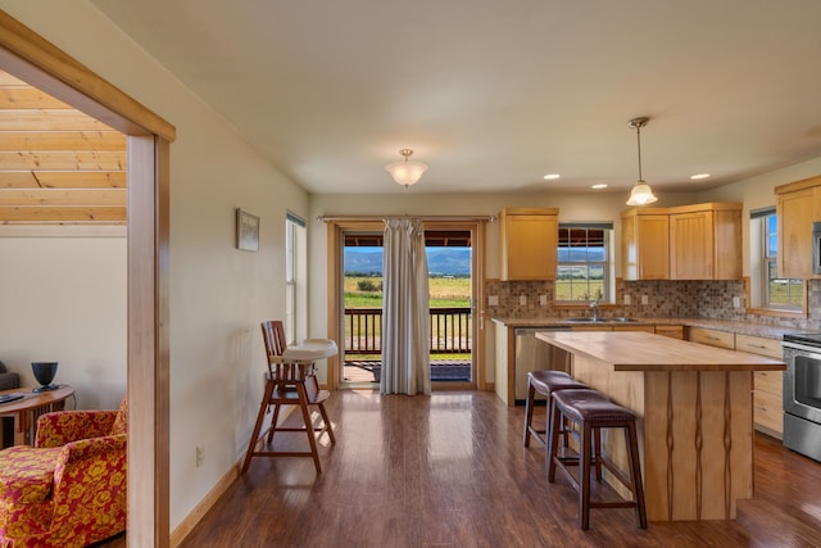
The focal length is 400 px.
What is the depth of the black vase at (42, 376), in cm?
279.3
